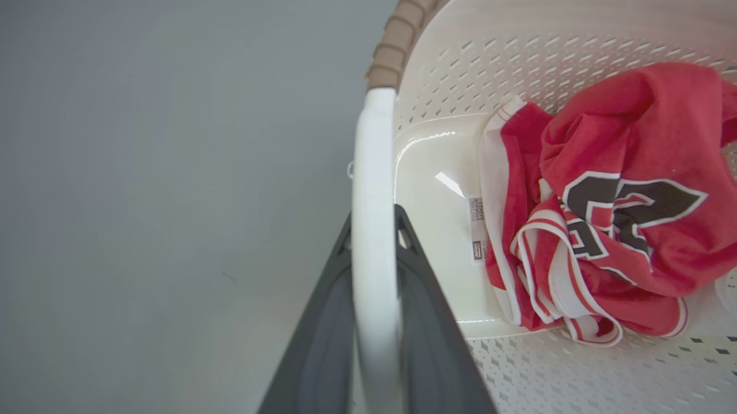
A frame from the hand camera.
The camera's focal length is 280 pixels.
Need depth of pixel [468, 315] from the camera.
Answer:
About 220 mm.
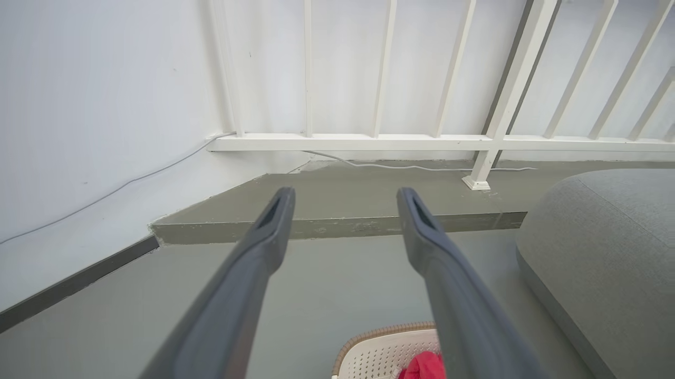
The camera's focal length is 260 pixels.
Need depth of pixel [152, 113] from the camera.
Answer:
About 578 mm.
